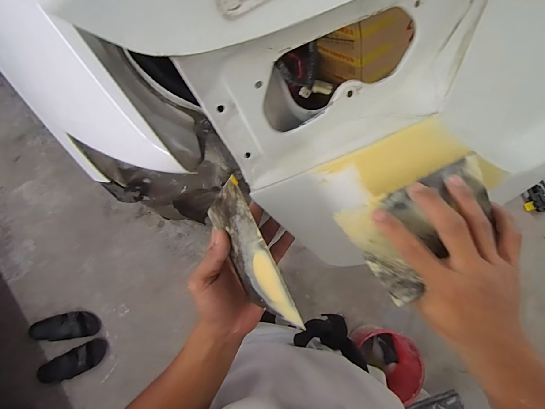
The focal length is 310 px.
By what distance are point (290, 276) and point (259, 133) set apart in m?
1.21

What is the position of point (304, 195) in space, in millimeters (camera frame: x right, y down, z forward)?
(34, -10, 340)

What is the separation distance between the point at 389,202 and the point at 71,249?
1638 millimetres

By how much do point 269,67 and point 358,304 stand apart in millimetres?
1352

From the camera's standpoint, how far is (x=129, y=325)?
1507mm

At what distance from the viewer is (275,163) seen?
0.34m

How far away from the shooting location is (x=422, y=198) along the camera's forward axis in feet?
0.90

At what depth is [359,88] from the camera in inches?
12.79

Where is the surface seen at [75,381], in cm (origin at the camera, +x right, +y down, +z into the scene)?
(-89.1, 80.3, 141.8)

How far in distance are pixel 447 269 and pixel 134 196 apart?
60.9 centimetres

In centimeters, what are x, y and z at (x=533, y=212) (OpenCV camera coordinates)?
(126.4, 3.7, 151.8)

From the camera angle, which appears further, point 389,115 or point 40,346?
point 40,346

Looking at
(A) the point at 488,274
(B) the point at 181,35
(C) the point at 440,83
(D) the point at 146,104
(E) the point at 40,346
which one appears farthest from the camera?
(E) the point at 40,346

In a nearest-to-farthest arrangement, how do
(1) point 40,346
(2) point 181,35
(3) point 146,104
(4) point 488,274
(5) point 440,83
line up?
(2) point 181,35
(4) point 488,274
(5) point 440,83
(3) point 146,104
(1) point 40,346

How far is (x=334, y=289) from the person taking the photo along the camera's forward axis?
1455 mm

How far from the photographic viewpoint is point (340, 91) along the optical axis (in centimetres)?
32.3

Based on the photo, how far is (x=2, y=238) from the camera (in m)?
1.57

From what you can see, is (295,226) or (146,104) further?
(146,104)

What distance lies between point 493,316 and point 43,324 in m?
1.76

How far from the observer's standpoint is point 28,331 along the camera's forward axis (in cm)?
149.8

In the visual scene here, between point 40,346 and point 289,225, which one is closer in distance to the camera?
point 289,225

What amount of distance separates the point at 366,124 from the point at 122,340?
5.235ft

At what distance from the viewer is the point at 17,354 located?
1.42 metres
